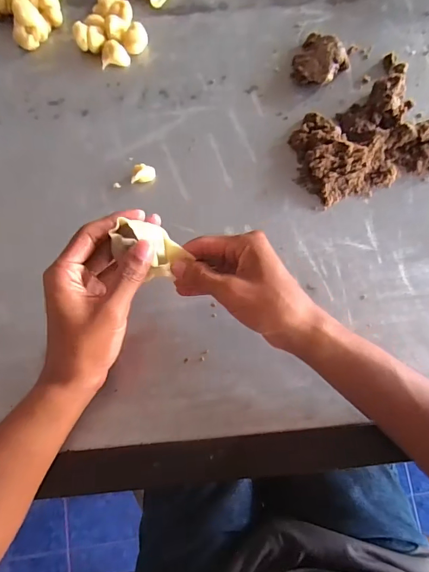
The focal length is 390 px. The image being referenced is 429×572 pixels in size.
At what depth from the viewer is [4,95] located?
42.5 cm

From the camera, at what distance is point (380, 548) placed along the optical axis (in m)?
0.36

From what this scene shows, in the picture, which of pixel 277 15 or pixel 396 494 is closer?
pixel 396 494

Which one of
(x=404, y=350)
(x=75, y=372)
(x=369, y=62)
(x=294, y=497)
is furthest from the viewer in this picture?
(x=369, y=62)

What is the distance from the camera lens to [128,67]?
1.450ft

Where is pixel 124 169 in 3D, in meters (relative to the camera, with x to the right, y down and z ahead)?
(-0.091, -0.115, 0.407)

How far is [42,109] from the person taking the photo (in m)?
0.42

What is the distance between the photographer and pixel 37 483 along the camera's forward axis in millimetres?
283

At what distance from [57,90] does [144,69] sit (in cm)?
9.4

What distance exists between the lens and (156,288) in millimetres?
365

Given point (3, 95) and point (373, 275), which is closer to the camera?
point (373, 275)

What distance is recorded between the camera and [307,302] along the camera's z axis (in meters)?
0.28

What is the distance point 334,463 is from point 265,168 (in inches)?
12.47

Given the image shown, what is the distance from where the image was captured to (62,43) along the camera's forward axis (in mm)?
451

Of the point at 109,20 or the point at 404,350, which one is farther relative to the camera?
the point at 109,20

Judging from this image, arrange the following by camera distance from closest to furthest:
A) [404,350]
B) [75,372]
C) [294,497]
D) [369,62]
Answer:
[75,372]
[404,350]
[294,497]
[369,62]

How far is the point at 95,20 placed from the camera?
0.44m

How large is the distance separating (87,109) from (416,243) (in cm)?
35.5

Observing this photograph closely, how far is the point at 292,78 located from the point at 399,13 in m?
0.14

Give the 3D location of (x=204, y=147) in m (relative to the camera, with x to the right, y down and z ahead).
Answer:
(-0.009, -0.137, 0.411)

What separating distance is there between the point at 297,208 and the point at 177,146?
13.7 centimetres

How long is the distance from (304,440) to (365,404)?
0.14m

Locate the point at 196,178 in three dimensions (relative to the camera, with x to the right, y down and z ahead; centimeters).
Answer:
(-1.7, -10.4, 40.2)
